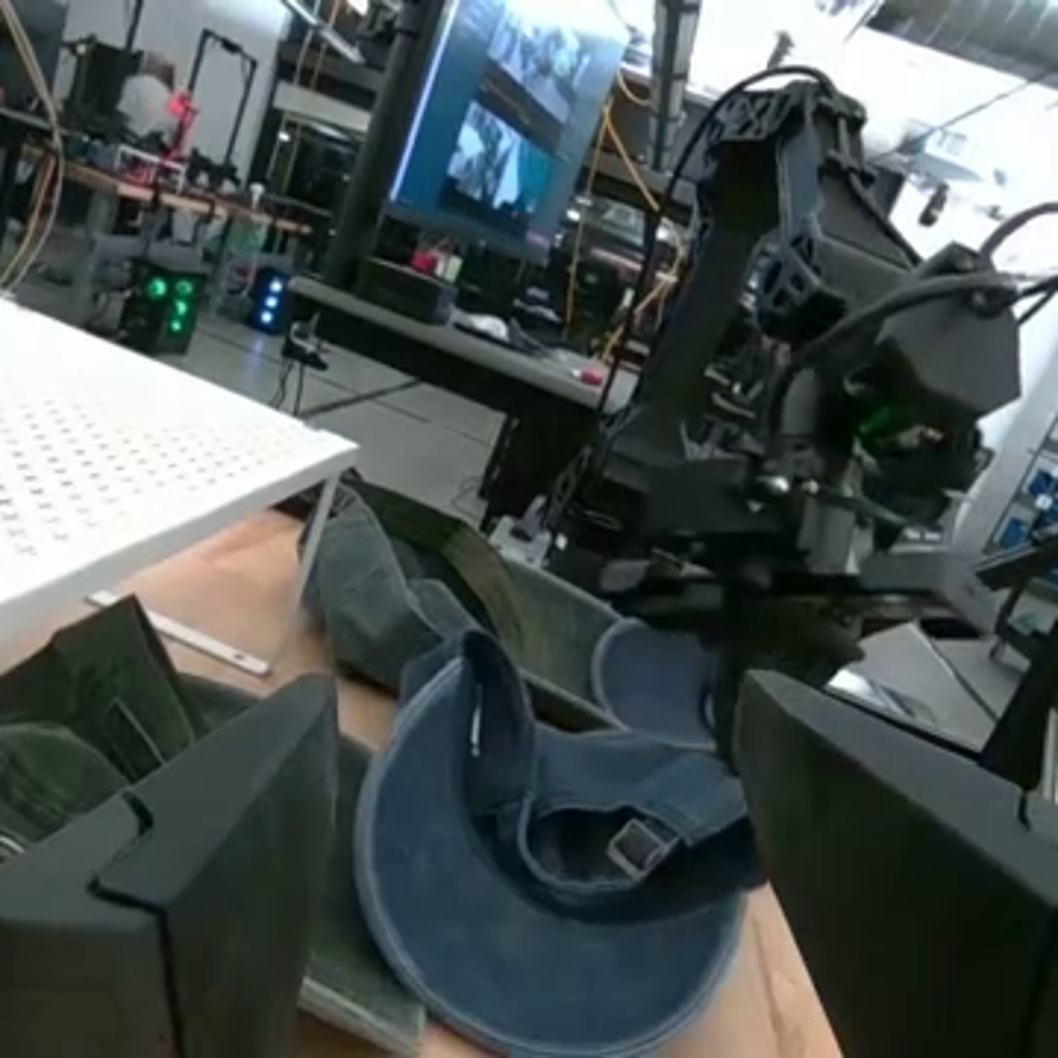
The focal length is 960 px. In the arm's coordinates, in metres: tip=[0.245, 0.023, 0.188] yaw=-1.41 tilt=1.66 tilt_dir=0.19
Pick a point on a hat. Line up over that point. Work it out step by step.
Hat: pixel (598, 915)
Spot straight below the gripper: below the image
Error right in the image ≈ 0.110 m
Error up in the image ≈ 0.224 m
Image right, in the arm's axes = (cos(yaw), sin(yaw)) = (cos(-1.41), sin(-1.41)) = (0.160, -0.987)
Image up, in the arm's axes = (-sin(yaw), cos(yaw)) = (0.987, 0.160)
Move = error right × image right + error up × image up = 0.110 × (0.160, -0.987) + 0.224 × (0.987, 0.160) = (0.239, -0.073) m
Target = tip + move = (0.245, 0.023) + (0.239, -0.073) = (0.484, -0.050) m
Distance to move = √(0.239² + (-0.073)²) = 0.250 m
Lined up already (within 0.02 m)? 0.250 ≥ 0.02, so no
